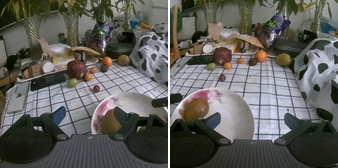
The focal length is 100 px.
Measured in 3D, the distance from the cow-print cloth seen at x=165, y=54 to the dark plum seen at x=104, y=68 is 385 mm.
The camera's distance to the snack bag seen at x=100, y=37 comes out to 482 mm.
Of the black case seen at x=48, y=82 and the dark plum seen at x=104, y=68, the camera is closer to the black case.
The camera is separated from the red cabbage seen at x=76, y=69 by 334 mm.
Taking depth into account, the brown mango seen at x=110, y=124 and the yellow-green fruit seen at x=123, y=60 are 355 mm apart.
